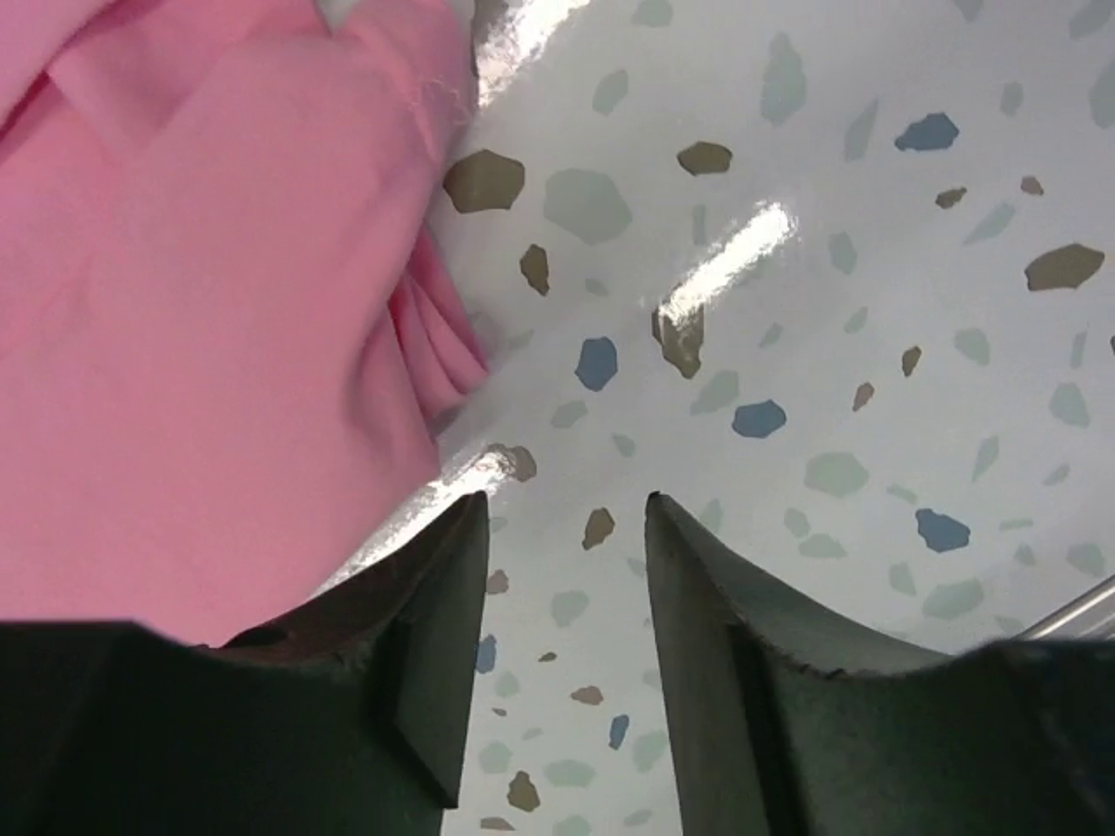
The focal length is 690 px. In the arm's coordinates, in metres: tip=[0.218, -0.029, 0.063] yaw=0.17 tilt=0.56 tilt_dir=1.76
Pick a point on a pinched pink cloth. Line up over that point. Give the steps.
Pinched pink cloth: pixel (237, 340)
Going straight down, the gripper lands at: (569, 429)
Gap right in the image ~ -0.093 m
Gap up in the image ~ 0.027 m
Image right, in the arm's axes = (cos(yaw), sin(yaw)) = (cos(0.17), sin(0.17)) = (0.986, 0.169)
Image up, in the arm's axes = (-sin(yaw), cos(yaw)) = (-0.169, 0.986)
Move = gap right * image right + gap up * image up = -0.093 * (0.986, 0.169) + 0.027 * (-0.169, 0.986) = (-0.096, 0.011) m
New position = tip + move = (0.218, -0.029) + (-0.096, 0.011) = (0.122, -0.018) m
Length of the move = sqrt((-0.096)**2 + 0.011**2) = 0.097 m
Lined up to begin with (within 0.02 m)? 0.097 >= 0.02, so no
